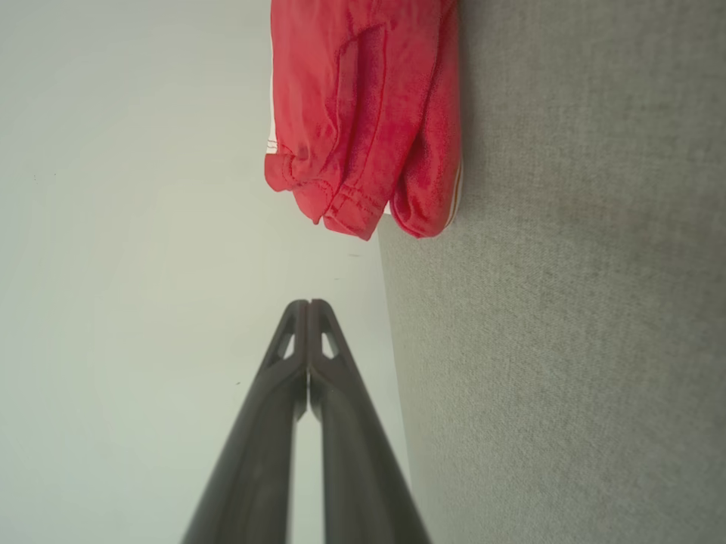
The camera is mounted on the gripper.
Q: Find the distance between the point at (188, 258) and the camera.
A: About 46.7 cm.
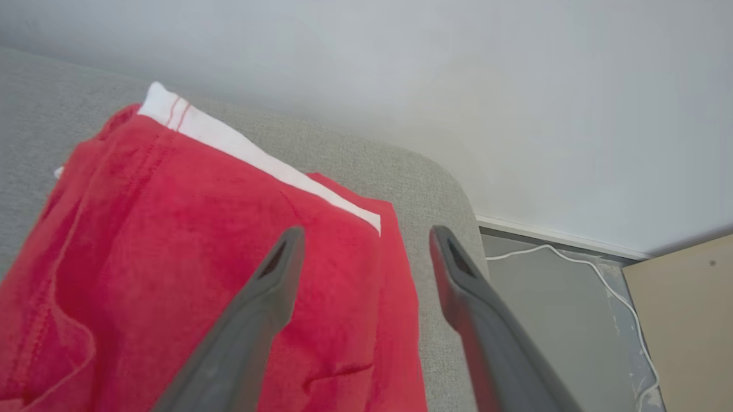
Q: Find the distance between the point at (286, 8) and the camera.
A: About 31.1 cm.
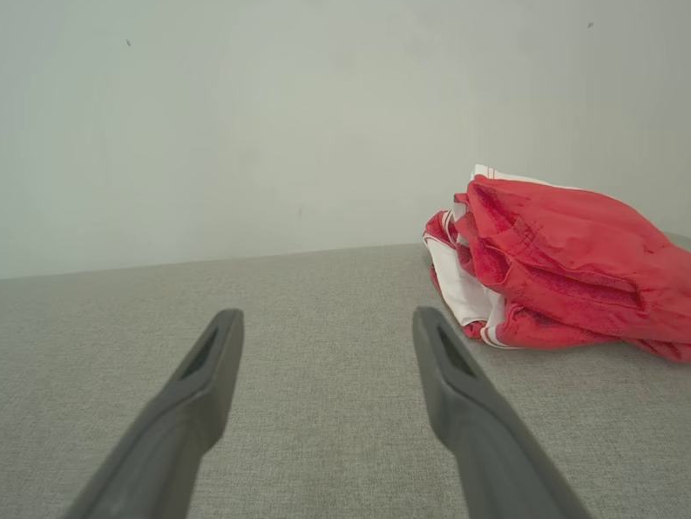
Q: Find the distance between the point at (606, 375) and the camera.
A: About 24.3 cm.
